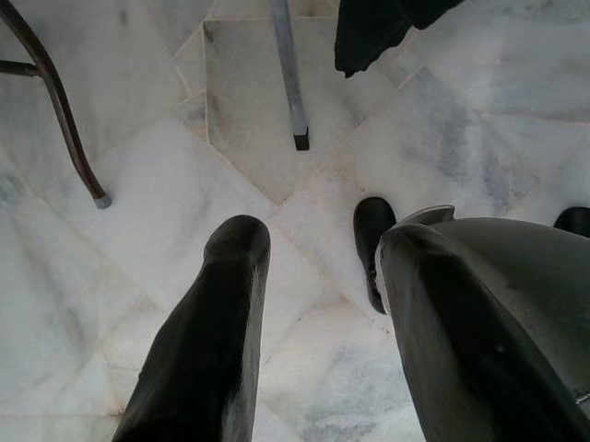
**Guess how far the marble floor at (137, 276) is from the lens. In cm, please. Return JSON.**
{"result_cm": 67.8}

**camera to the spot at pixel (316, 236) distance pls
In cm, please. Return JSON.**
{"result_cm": 63.6}

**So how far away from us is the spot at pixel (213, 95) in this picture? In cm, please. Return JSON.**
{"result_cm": 63.9}

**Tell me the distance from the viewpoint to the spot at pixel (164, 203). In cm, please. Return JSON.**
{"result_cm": 66.1}

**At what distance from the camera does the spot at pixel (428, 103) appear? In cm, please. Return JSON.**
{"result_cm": 60.4}

